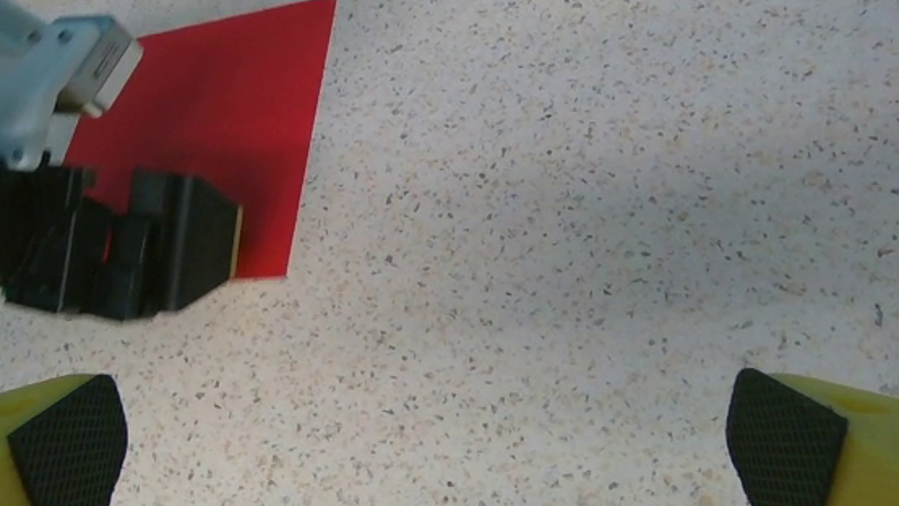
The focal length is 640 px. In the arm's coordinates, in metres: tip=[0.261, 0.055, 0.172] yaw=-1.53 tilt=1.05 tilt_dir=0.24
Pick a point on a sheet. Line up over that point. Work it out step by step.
Sheet: pixel (237, 83)
Spot straight below the gripper: (581, 496)
Offset right in the picture ≈ -0.179 m
Offset up in the picture ≈ 0.235 m
Picture right, in the arm's axes = (cos(yaw), sin(yaw)) = (cos(-1.53), sin(-1.53)) = (0.041, -0.999)
Picture up, in the arm's axes = (-sin(yaw), cos(yaw)) = (0.999, 0.041)
Move = offset right · picture right + offset up · picture up = -0.179 · (0.041, -0.999) + 0.235 · (0.999, 0.041) = (0.227, 0.188) m
Goal = tip + move = (0.261, 0.055) + (0.227, 0.188) = (0.488, 0.243) m
Distance to move = √(0.227² + 0.188²) = 0.295 m
Lined up already (within 0.02 m)? 0.295 ≥ 0.02, so no
